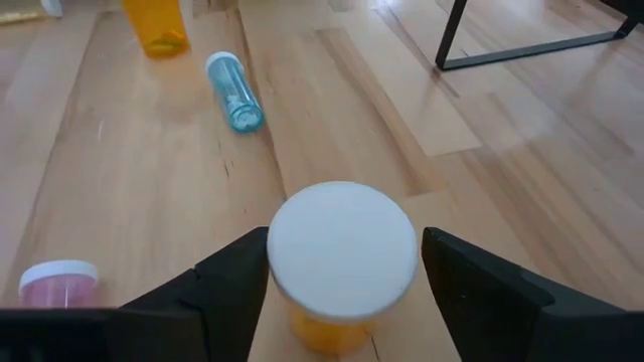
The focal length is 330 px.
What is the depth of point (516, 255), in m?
0.166
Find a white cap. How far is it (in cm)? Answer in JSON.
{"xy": [343, 246], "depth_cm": 9.3}
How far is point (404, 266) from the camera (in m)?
0.090
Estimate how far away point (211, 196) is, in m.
0.186
